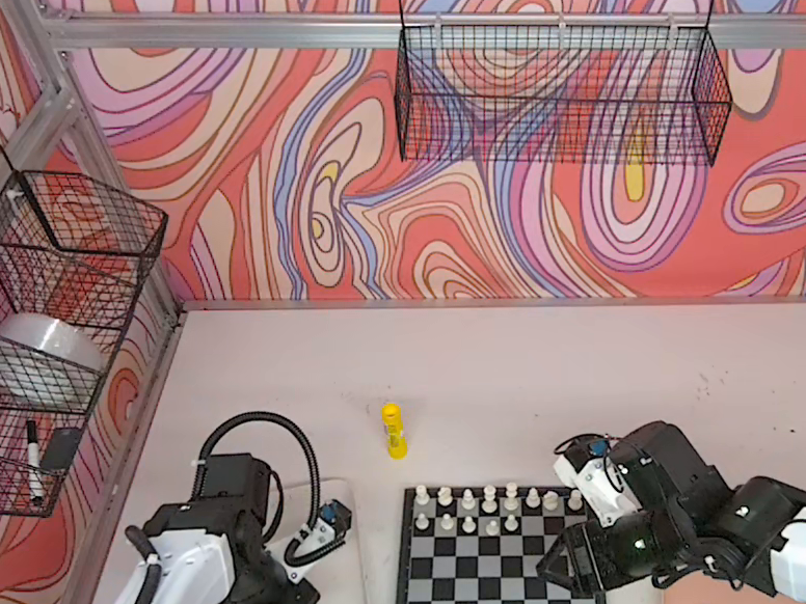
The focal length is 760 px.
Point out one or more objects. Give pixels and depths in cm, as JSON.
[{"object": "clear tape roll", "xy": [60, 346], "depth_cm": 72.9}, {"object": "yellow glue stick", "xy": [397, 444], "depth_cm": 102.7}]
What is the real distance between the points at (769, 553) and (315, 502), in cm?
45.7
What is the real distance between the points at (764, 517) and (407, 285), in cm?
79.5
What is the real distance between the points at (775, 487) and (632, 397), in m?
0.52
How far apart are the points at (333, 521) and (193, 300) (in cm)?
63.3
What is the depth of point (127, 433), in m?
1.14
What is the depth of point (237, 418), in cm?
76.2
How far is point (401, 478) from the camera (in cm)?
103.0
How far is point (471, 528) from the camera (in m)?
0.95
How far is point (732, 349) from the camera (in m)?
1.20
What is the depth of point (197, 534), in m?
0.60
